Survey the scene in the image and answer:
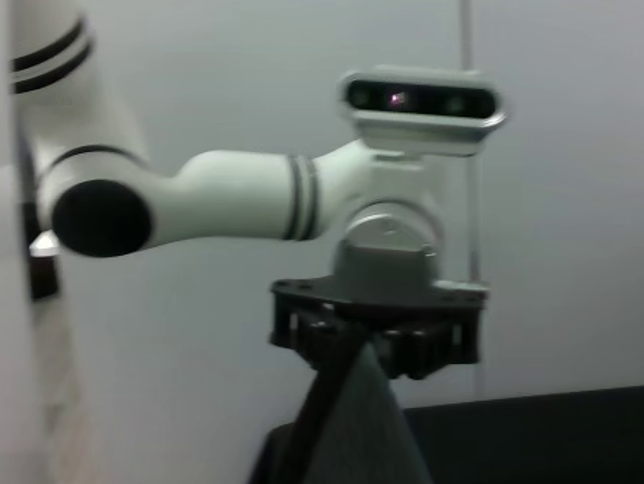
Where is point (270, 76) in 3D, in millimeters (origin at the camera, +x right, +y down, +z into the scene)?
(-45, -144, 769)

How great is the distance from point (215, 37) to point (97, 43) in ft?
0.324

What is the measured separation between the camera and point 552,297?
85.1 cm

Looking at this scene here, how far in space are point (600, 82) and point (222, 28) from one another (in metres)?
0.342

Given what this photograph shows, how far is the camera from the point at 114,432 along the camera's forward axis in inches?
34.53

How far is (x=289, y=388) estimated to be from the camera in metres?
0.871

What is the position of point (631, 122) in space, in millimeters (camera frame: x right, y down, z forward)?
(285, -110, 807)

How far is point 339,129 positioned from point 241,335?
22.2cm

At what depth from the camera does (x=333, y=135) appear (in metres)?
0.787

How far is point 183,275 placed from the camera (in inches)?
32.75

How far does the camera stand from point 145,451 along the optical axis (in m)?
0.884

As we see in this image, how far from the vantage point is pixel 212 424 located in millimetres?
879

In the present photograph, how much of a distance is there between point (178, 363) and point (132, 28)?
0.317 m

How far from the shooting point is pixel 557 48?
0.782 meters

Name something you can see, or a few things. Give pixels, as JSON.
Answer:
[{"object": "towel", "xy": [371, 470]}]

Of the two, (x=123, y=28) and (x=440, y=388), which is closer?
(x=123, y=28)
